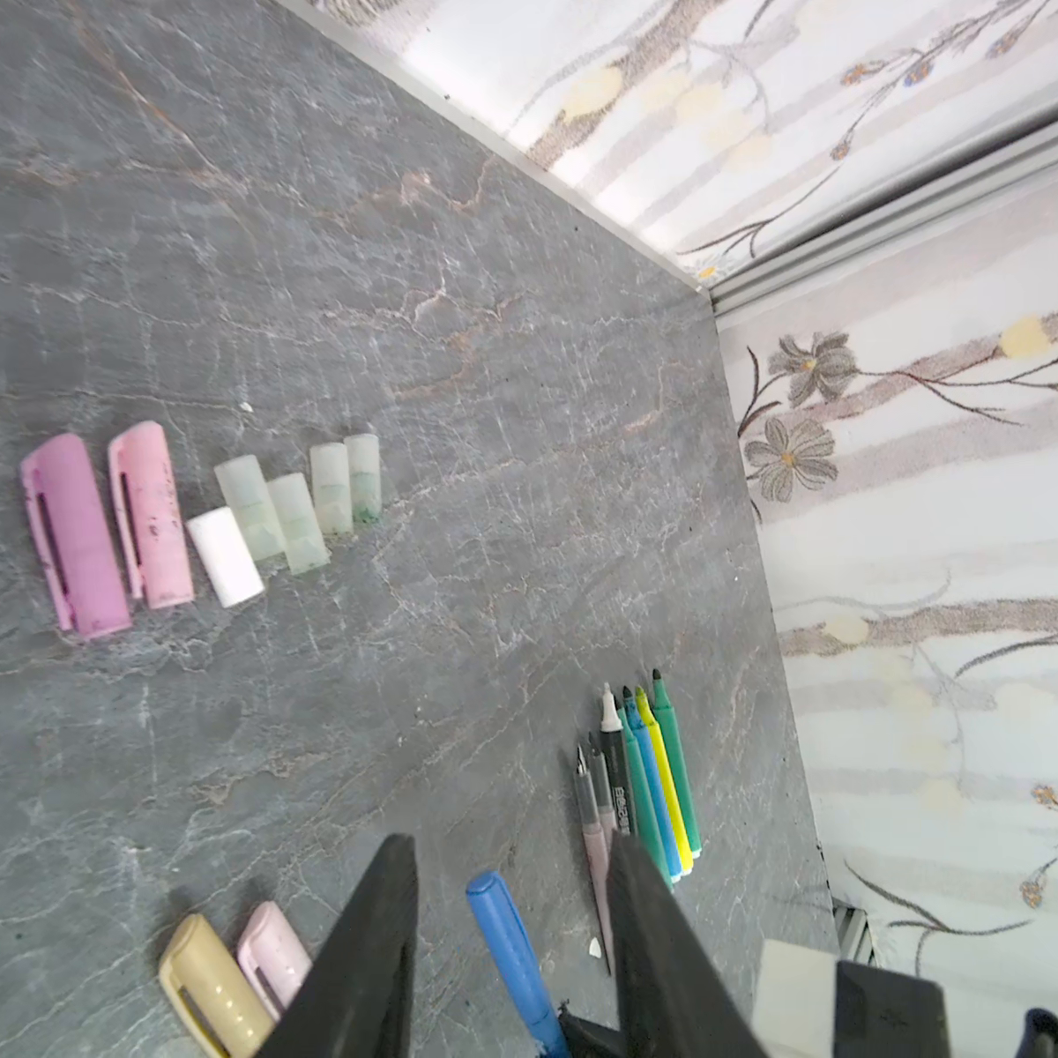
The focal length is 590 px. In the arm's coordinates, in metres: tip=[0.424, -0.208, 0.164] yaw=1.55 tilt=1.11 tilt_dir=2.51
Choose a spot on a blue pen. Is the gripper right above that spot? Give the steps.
Blue pen: at (508, 943)
Where the gripper would land: (512, 864)
Offset right in the image ~ 0.105 m
Offset up in the image ~ -0.042 m
Image right, in the arm's axes = (cos(yaw), sin(yaw)) = (cos(1.55), sin(1.55)) = (0.021, 1.000)
Image up, in the arm's axes = (-sin(yaw), cos(yaw)) = (-1.000, 0.021)
Move = offset right * image right + offset up * image up = 0.105 * (0.021, 1.000) + (-0.042) * (-1.000, 0.021) = (0.044, 0.104) m
Target = tip + move = (0.424, -0.208) + (0.044, 0.104) = (0.468, -0.104) m
Length of the move = sqrt(0.044**2 + 0.104**2) = 0.113 m
Lined up (within 0.02 m)? 0.113 >= 0.02, so no
